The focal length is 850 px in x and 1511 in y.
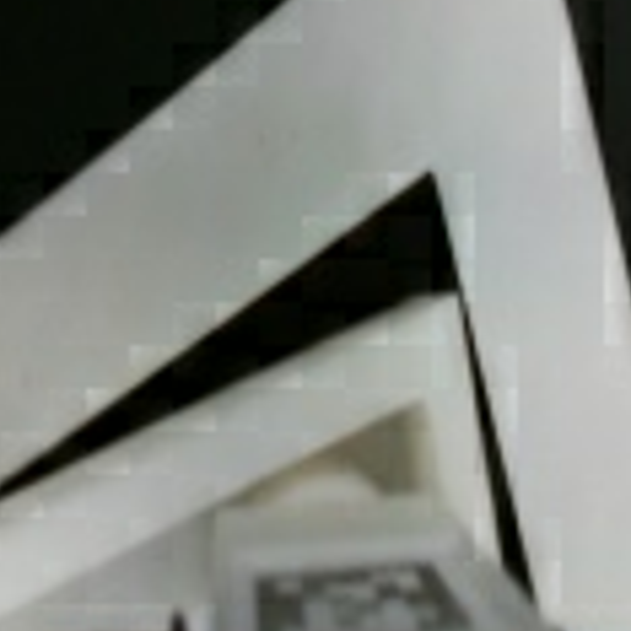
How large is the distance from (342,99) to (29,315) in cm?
5.4

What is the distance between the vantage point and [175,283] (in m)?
0.128

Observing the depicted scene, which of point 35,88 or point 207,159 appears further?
point 35,88

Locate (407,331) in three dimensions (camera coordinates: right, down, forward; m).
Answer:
(0.013, 0.001, 0.120)

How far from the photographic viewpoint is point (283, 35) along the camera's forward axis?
120mm

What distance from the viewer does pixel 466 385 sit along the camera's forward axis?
120mm

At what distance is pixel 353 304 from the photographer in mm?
123

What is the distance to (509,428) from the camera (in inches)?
4.72

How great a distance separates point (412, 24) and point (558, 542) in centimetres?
4.6

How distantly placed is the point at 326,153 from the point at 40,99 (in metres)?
0.058

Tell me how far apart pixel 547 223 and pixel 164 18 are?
0.068 metres

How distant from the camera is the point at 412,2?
4.55 inches

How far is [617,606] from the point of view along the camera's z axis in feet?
0.395

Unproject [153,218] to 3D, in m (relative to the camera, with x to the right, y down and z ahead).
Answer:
(-0.024, -0.008, 0.127)

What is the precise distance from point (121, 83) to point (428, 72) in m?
0.058

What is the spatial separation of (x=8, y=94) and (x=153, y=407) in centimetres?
4.6

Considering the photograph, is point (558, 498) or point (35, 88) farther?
point (35, 88)

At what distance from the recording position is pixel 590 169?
11.3 centimetres

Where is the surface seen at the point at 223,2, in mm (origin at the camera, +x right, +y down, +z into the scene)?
(-16, -30, 143)

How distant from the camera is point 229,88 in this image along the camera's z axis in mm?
122
